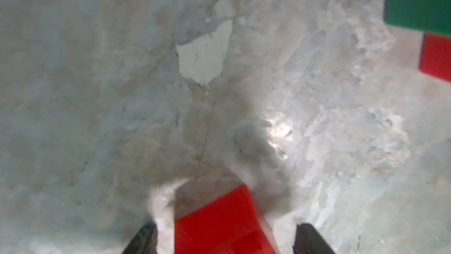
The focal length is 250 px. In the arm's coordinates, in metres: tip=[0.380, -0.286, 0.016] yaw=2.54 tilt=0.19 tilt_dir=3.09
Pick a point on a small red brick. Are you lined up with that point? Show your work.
Small red brick: at (228, 252)
Spot straight below the gripper: (225, 232)
Gap right in the image ~ -0.001 m
Gap up in the image ~ 0.005 m (measured parallel to the ground, though from here the point appears below the landing spot)
Image right, in the arm's axes = (cos(yaw), sin(yaw)) = (cos(2.54), sin(2.54)) = (-0.824, 0.566)
Image up, in the arm's axes = (-sin(yaw), cos(yaw)) = (-0.566, -0.824)
Move = gap right * image right + gap up * image up = -0.001 * (-0.824, 0.566) + 0.005 * (-0.566, -0.824) = (-0.002, -0.005) m
New position = tip + move = (0.380, -0.286) + (-0.002, -0.005) = (0.378, -0.291) m
Length of the move = sqrt((-0.002)**2 + (-0.005)**2) = 0.005 m
Lined up (within 0.02 m)? 0.005 < 0.02, so yes
